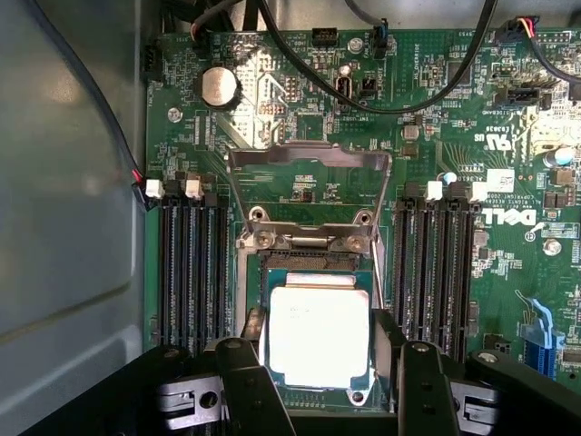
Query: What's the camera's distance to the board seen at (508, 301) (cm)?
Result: Looks like 18.0 centimetres.
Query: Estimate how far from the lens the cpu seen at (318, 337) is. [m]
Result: I'd say 0.138 metres.
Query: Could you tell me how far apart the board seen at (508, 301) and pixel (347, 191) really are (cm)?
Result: It's about 9.9 centimetres.
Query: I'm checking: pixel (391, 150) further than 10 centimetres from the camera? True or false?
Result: True
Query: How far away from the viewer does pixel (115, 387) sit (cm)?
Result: Roughly 8.5 centimetres.
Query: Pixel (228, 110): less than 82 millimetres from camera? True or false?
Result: False
